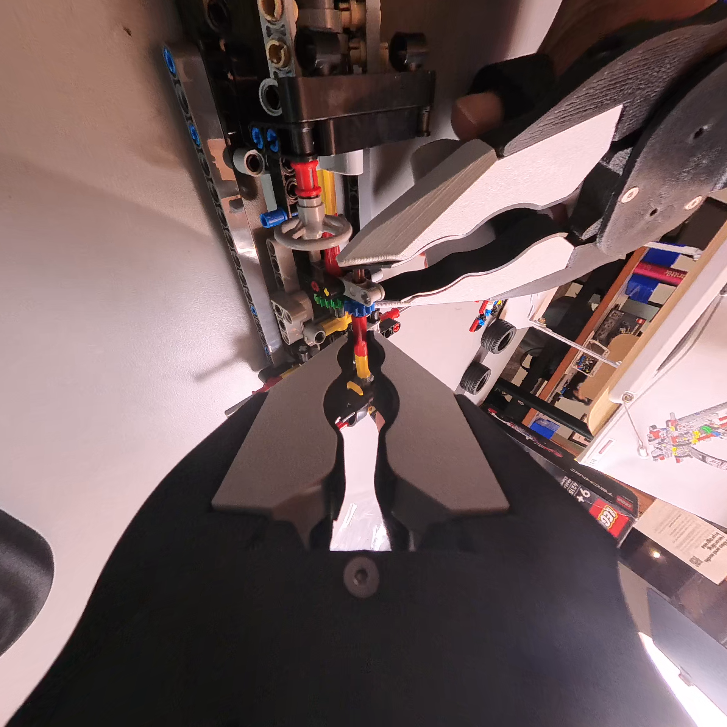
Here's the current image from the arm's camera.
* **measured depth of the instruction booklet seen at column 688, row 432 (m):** 0.356
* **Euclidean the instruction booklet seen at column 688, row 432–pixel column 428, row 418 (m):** 0.456
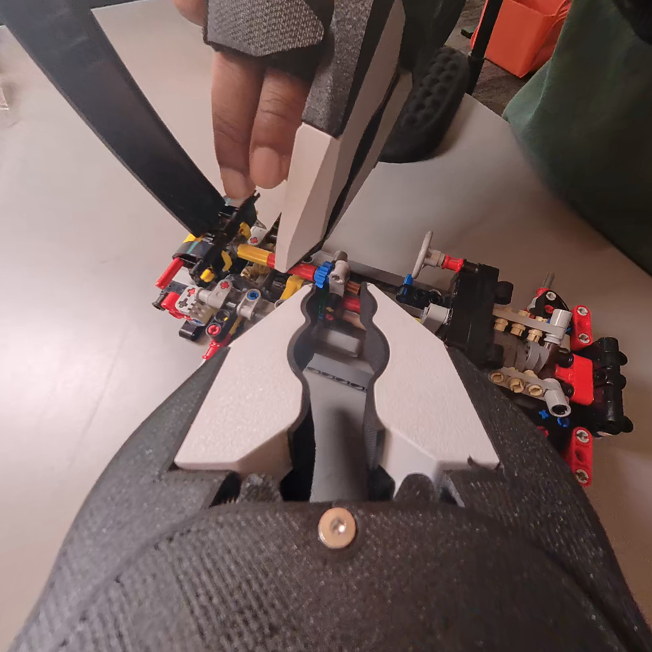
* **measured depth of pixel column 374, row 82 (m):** 0.100
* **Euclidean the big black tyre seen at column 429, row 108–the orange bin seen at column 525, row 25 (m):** 2.003
